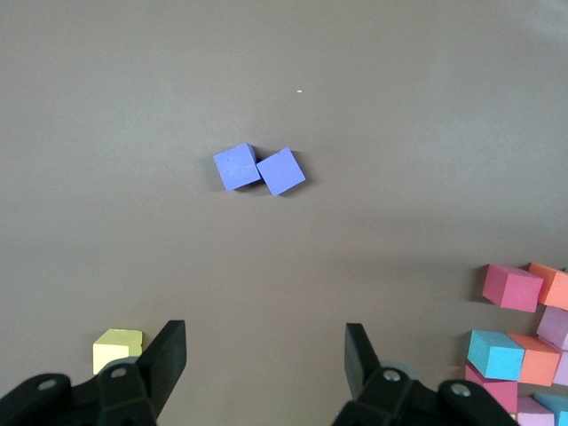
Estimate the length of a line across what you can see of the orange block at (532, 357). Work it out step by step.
Physical size ≈ 8.0 cm
Edges: (529, 382), (535, 337)
Size in pixels = √((535 − 529)² + (382 − 337)²) = 45 px
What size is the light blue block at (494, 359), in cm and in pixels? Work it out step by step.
Physical size ≈ 8.6 cm
Edges: (491, 378), (499, 332)
Size in pixels = √((499 − 491)² + (378 − 332)²) = 47 px
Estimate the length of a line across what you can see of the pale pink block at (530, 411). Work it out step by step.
Physical size ≈ 6.0 cm
Edges: (517, 411), (549, 411)
Size in pixels = 549 − 517 = 32 px
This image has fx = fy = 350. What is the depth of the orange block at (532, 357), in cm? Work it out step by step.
Depth = focal length × physical size / size in pixels = 350 × 8.0 / 45 = 62.2 cm
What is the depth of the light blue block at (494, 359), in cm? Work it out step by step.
Depth = focal length × physical size / size in pixels = 350 × 8.6 / 47 = 64.0 cm
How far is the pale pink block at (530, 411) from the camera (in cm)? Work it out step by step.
Depth = focal length × physical size / size in pixels = 350 × 6.0 / 32 = 65.6 cm
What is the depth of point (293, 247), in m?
0.628
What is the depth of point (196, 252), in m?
0.632
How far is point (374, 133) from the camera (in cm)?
59.9
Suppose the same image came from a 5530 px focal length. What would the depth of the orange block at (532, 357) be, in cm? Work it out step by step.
Depth = focal length × physical size / size in pixels = 5530 × 8.0 / 45 = 983.1 cm
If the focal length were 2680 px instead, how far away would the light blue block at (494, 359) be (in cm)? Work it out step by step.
Depth = focal length × physical size / size in pixels = 2680 × 8.6 / 47 = 490.4 cm
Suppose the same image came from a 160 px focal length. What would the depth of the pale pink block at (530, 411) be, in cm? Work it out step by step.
Depth = focal length × physical size / size in pixels = 160 × 6.0 / 32 = 30.0 cm
